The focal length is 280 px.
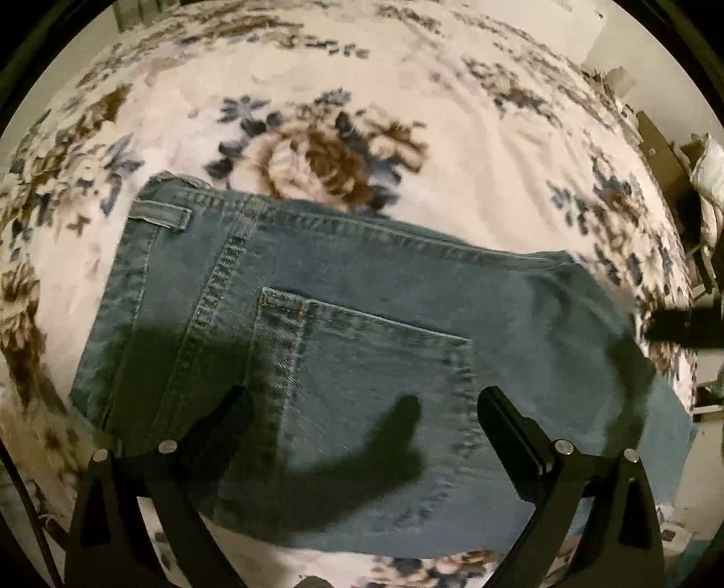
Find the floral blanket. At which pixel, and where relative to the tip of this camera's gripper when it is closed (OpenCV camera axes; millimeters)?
(475,149), offset (85, -155, 43)

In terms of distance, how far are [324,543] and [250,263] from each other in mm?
131

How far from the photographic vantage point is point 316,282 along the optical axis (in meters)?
0.119

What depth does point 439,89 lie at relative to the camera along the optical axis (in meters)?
0.189

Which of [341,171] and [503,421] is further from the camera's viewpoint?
[341,171]

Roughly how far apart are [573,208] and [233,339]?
27.4 centimetres

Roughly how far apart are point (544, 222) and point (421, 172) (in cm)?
10.3

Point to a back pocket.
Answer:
(362, 362)

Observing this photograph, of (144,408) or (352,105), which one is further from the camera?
(352,105)

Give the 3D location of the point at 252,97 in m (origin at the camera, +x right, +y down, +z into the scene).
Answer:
(-0.092, -0.174, 0.165)

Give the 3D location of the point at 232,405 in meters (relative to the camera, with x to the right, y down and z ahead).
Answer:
(-0.045, 0.034, 0.083)

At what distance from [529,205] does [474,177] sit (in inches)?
1.92

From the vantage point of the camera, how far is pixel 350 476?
0.100 m

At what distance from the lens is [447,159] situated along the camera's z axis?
166 mm

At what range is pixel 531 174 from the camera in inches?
7.01

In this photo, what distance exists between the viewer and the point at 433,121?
174mm

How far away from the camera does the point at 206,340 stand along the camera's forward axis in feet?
0.337

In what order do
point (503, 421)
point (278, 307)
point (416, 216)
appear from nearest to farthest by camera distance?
point (503, 421) → point (278, 307) → point (416, 216)

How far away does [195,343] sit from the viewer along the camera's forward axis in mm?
101
